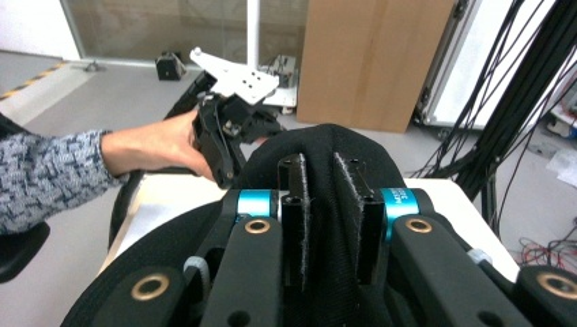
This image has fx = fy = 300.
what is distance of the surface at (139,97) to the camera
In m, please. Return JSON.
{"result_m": 2.05}
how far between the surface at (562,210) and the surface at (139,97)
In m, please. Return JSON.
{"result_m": 2.61}
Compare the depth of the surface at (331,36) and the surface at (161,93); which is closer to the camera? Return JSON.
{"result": "surface at (331,36)"}
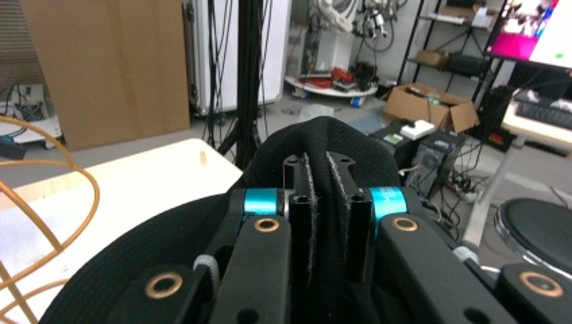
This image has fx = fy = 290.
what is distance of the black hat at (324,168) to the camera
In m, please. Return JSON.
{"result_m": 0.11}
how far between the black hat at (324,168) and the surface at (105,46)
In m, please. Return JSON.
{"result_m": 1.88}
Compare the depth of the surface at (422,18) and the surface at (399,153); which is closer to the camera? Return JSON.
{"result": "surface at (399,153)"}
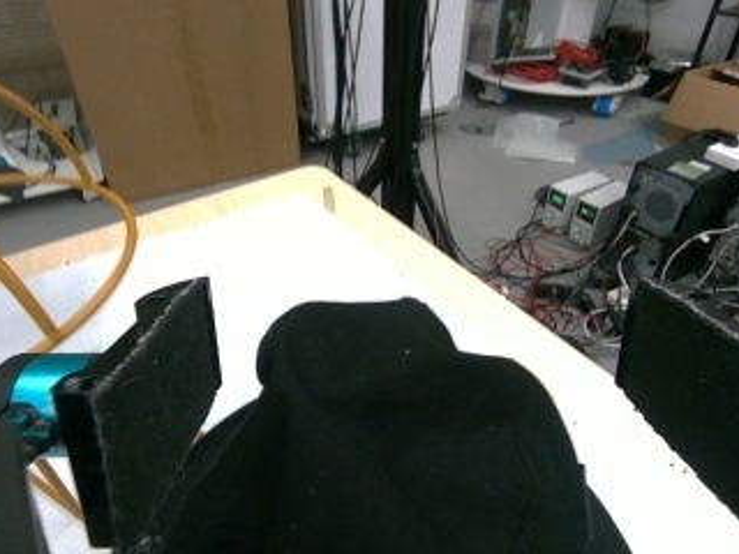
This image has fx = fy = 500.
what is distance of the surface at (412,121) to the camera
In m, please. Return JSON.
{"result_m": 1.40}
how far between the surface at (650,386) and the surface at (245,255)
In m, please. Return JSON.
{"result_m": 0.45}
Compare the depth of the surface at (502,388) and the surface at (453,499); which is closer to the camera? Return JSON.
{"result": "surface at (453,499)"}
